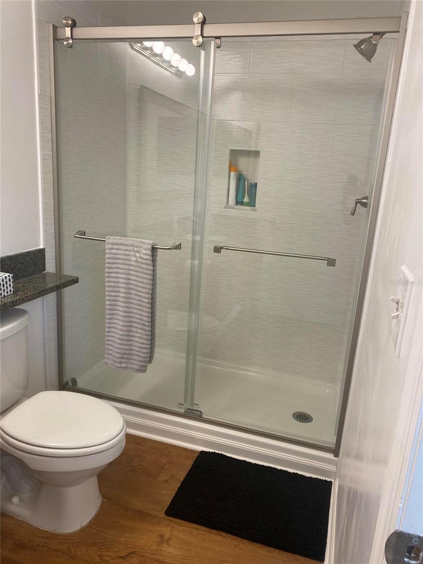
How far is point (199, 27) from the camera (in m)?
1.740
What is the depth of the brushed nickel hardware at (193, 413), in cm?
217.2
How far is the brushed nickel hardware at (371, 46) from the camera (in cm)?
184.9
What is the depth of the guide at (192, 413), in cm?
217.2
